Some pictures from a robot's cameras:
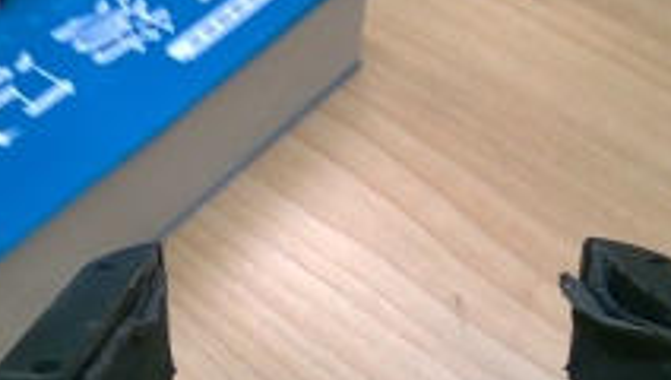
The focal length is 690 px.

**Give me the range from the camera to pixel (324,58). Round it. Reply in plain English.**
Looks like 8 inches.

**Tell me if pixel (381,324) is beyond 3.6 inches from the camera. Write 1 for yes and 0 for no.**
1

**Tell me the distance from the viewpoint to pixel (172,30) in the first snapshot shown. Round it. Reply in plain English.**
Estimated at 7 inches.

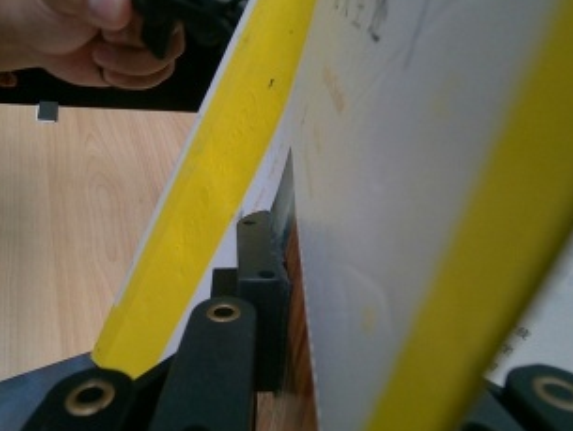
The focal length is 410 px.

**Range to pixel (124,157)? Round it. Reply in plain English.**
About 17 inches from the camera.

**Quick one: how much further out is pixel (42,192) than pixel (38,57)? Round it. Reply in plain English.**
5 inches more distance.

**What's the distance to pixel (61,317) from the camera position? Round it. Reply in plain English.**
The depth is 10 inches.

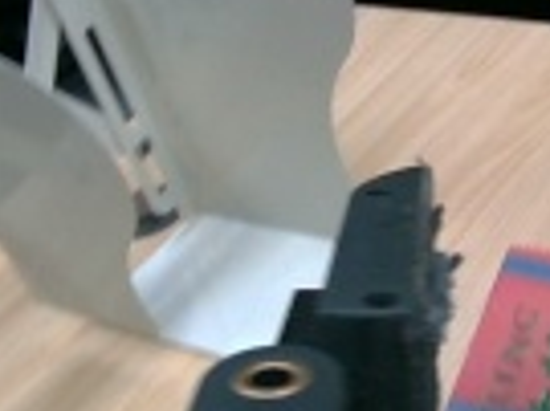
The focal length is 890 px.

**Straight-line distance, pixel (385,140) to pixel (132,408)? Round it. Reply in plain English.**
They're about 8 inches apart.

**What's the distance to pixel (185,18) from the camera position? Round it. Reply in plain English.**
About 16 inches from the camera.

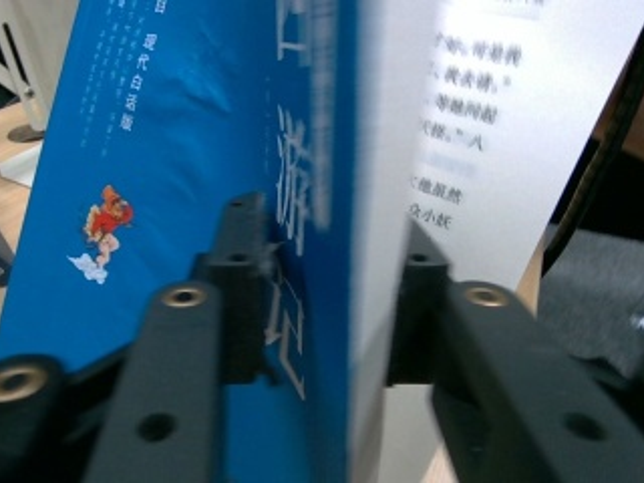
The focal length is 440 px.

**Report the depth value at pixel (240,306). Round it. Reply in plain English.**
3 inches, roughly.

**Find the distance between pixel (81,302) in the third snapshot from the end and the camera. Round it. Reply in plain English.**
Maybe 11 inches.

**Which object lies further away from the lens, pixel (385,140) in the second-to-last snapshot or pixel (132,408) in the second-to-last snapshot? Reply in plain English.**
Pixel (385,140) in the second-to-last snapshot is deeper.

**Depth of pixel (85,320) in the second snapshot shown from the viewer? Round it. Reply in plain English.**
I'd estimate 10 inches.

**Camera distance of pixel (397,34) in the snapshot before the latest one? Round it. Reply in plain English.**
About 24 inches from the camera.

